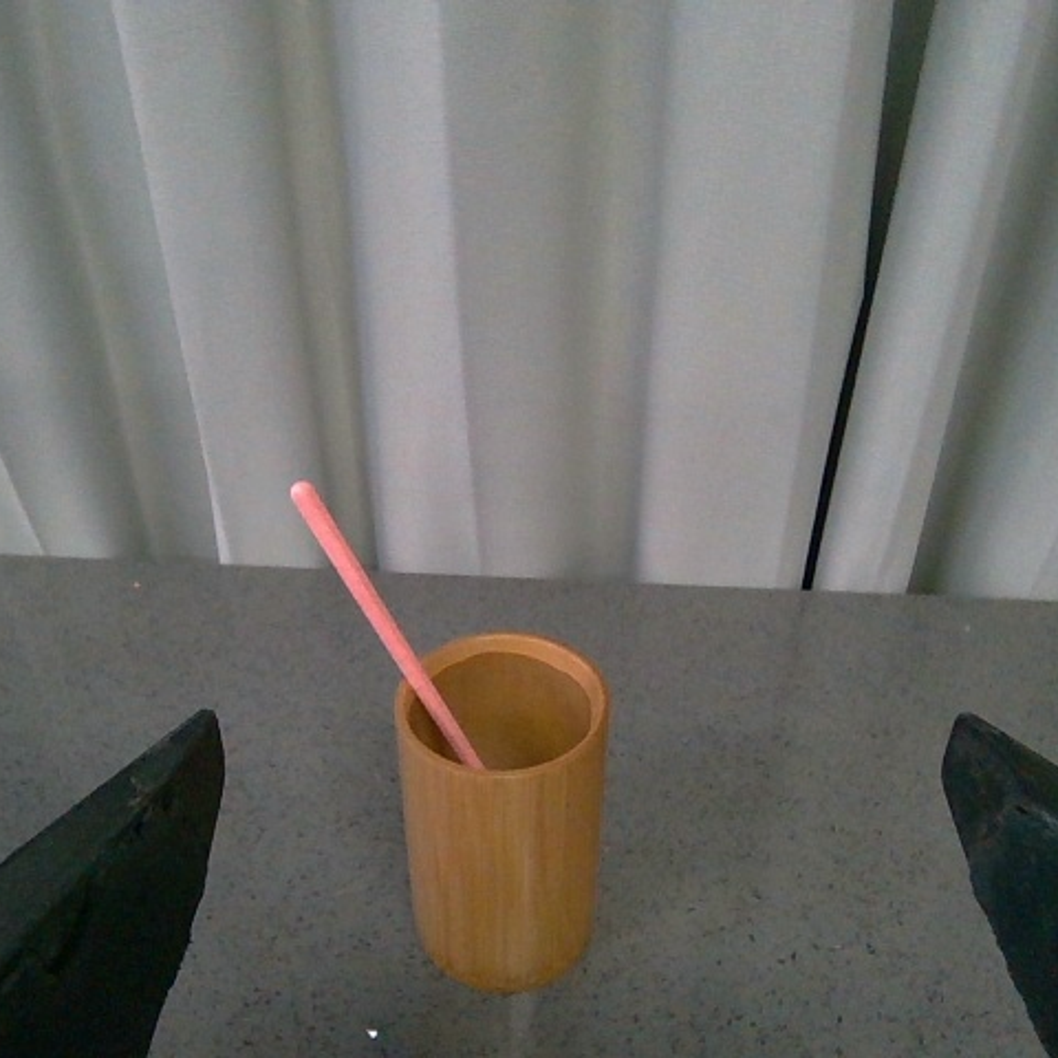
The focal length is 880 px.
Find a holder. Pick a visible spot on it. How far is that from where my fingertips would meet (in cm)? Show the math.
Where the fingertips would meet: pixel (564, 737), depth ≈ 10.0 cm
Holder: pixel (505, 814), depth ≈ 30.3 cm
Ahead = object depth − fingertip depth = 30.3 − 10.0 = 20.3 cm
Right of the fingertips ≈ -0.4 cm
Down from the fingertips ≈ 7.2 cm
Straight-line distance = √(ahead² + right² + down²) = √(20.3² + (-0.4)² + 7.2²) = 21.5 cm
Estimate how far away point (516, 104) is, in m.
0.47
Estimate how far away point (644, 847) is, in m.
0.43
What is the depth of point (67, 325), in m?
0.59
